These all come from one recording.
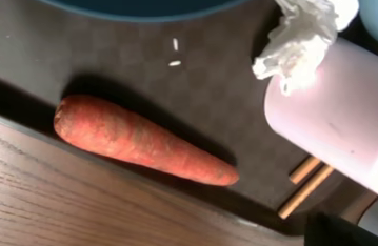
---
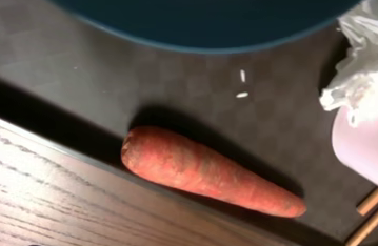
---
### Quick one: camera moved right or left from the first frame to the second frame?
Left

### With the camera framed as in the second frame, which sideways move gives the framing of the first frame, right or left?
Right

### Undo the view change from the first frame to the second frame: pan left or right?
Right

